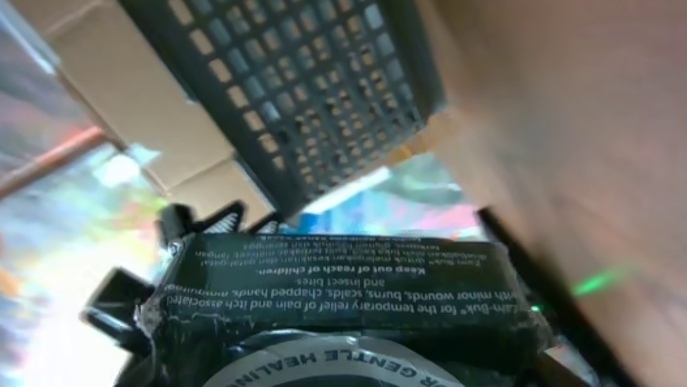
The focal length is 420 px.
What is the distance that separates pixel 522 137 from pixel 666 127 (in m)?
0.186

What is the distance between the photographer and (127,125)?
0.896 metres

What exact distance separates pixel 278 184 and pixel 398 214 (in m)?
0.658

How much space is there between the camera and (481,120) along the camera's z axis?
48.3cm

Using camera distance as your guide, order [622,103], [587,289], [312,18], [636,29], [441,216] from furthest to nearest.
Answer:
[441,216] → [312,18] → [587,289] → [622,103] → [636,29]

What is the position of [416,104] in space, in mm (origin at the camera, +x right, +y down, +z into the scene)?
(98, -120, 583)

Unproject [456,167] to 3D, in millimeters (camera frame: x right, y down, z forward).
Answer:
(198, -45, 754)

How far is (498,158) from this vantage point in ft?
1.596

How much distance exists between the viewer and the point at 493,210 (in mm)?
647

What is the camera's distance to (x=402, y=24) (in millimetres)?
512

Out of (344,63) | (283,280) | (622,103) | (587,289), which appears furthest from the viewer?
(344,63)

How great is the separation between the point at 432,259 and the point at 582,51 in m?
0.220

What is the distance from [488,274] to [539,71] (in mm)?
269

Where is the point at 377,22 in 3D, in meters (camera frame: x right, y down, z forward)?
(0.039, -0.198, 0.496)

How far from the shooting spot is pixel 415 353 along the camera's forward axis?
63 mm

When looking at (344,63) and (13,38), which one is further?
(13,38)

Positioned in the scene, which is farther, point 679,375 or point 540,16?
point 679,375

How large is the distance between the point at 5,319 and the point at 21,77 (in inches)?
27.65

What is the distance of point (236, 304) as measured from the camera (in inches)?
2.51

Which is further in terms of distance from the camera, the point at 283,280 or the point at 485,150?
the point at 485,150

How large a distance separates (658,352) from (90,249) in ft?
3.724

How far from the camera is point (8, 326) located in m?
1.112

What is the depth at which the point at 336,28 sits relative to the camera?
486mm
